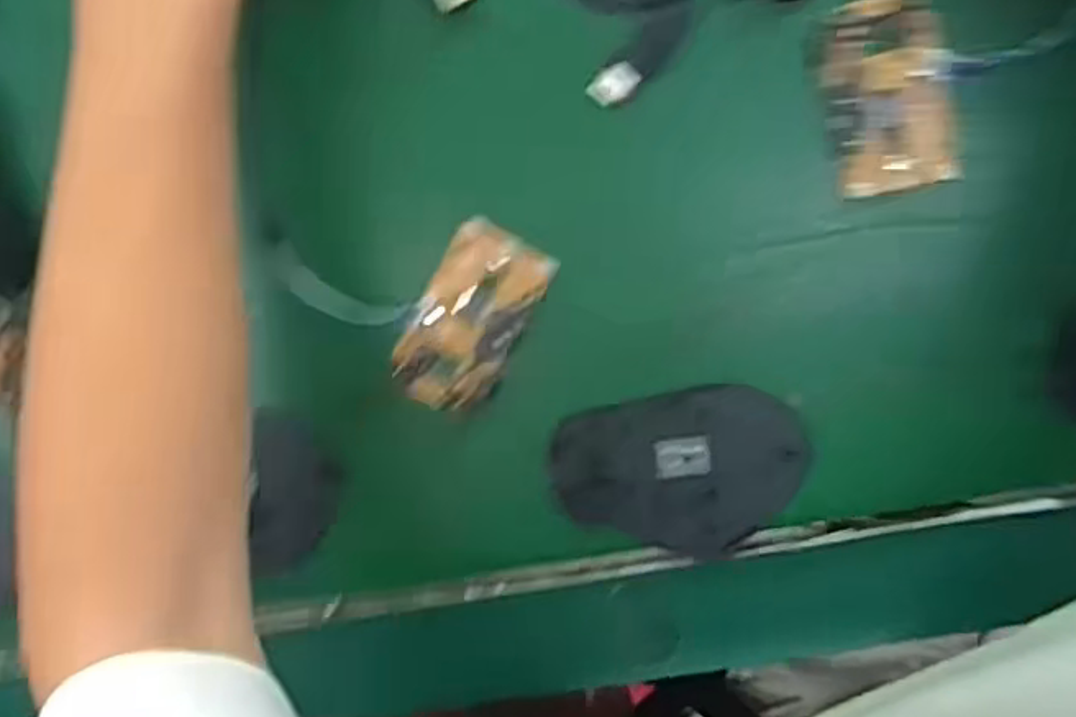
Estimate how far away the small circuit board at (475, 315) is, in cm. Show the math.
Edges: (514, 235), (423, 406)
Physical size ≈ 8.7 cm
Size in the image = √((514 − 423)² + (406 − 235)²) = 194 px
Focal length ≈ 970 px
Depth = focal length × physical size / size in the image = 970 × 8.7 / 194 = 43.5 cm
